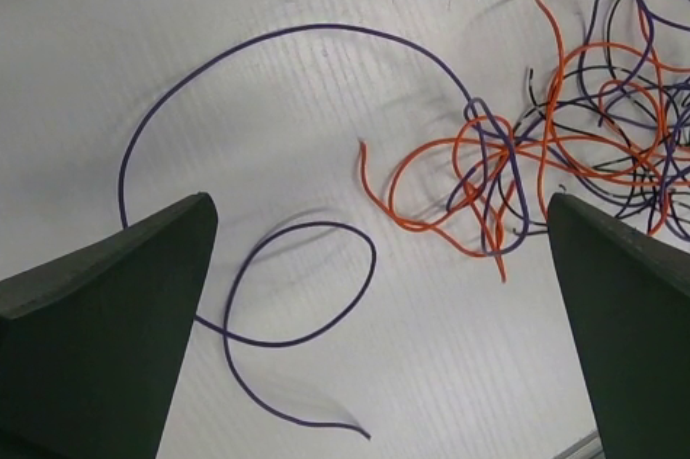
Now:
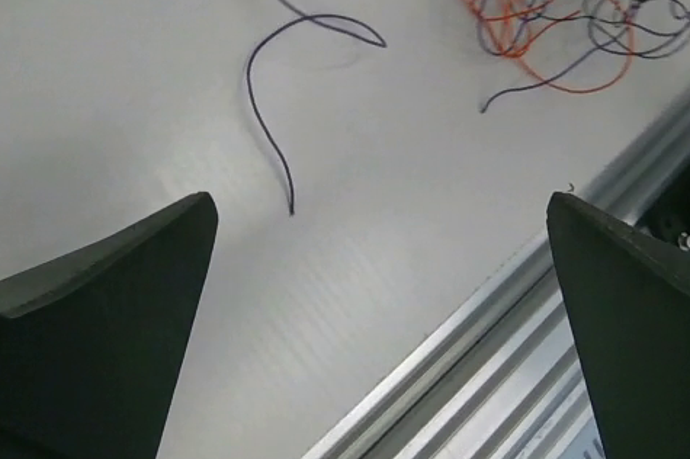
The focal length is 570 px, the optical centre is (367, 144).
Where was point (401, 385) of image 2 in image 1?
hidden
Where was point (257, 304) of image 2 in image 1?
[507, 341]
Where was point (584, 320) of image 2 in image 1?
on the gripper
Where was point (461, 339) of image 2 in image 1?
hidden
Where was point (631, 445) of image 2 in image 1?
on the gripper
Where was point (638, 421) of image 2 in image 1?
on the gripper
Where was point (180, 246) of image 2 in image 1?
on the gripper
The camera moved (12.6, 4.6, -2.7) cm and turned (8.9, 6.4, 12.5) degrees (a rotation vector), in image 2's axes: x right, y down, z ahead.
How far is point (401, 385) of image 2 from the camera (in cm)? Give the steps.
Same point in image 1: hidden, so can't triangulate
Estimated depth: about 34.1 cm
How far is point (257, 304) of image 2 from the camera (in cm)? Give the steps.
Same point in image 1: (507, 341)
Lens distortion: small
Without the rotation = (507, 341) rotated by (-8.9, -6.4, -12.5) degrees = (498, 409)
Disparity in x = 498 - 257 = 241 px
Pixels from centre = 498 - 367 = 131 px
Depth = (focal length * move right - pixels from centre * move ahead) / disparity = (570 * 12.6 - 131 * (-2.7)) / 241 = (7182 - (-353.7)) / 241 = 7535.7 / 241 = 31.3 cm
